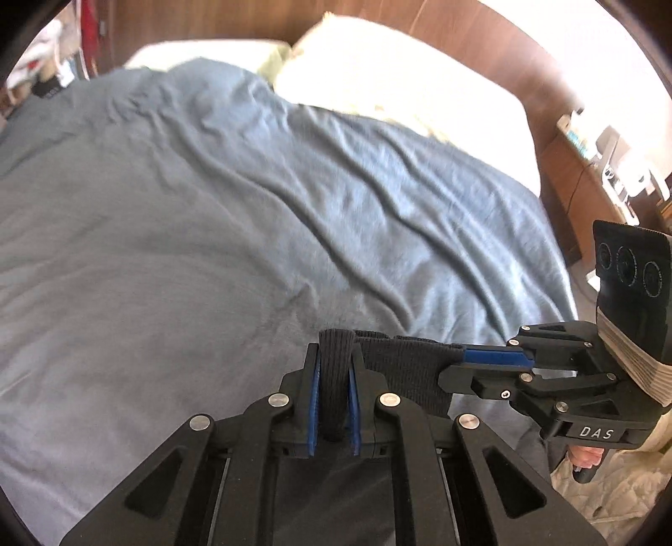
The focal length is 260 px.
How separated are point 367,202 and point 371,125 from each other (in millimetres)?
170

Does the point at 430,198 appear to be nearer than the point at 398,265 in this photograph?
No

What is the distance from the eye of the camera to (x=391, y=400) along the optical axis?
7.5 cm

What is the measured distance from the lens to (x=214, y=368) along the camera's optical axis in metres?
0.213

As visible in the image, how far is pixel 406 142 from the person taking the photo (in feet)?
1.274

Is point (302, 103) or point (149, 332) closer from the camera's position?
point (149, 332)

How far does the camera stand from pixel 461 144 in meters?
0.416

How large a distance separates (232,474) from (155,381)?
0.677 ft

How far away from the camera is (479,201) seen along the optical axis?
1.272 feet

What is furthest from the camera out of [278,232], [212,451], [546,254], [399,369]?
[546,254]

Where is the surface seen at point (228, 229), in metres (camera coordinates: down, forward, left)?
(-0.062, 0.263, 0.114)

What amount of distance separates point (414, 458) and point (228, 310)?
22.6 centimetres

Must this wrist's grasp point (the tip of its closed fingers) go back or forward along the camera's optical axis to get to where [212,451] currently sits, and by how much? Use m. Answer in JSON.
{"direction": "back", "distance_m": 0.073}

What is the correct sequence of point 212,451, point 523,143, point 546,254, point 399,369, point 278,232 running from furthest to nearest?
point 523,143, point 546,254, point 278,232, point 399,369, point 212,451

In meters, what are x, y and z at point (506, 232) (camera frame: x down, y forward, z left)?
(-0.096, 0.382, -0.311)

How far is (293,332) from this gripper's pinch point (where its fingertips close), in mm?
124

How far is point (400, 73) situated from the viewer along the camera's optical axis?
14.62 inches

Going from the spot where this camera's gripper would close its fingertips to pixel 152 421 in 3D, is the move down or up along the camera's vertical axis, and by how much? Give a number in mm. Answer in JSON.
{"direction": "down", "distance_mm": 90}

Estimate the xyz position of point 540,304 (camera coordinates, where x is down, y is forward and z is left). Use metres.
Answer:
(0.032, 0.345, -0.365)

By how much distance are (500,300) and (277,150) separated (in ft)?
1.292

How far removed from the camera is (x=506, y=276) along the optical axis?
34.9 cm

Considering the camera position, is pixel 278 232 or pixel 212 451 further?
pixel 278 232

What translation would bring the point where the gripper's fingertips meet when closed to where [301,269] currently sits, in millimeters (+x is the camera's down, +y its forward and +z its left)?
(-51, 139, 32)

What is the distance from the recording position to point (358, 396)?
8.2cm

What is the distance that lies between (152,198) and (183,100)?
0.213 m

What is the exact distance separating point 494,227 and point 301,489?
475mm

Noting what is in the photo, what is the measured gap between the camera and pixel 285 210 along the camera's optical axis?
0.933ft
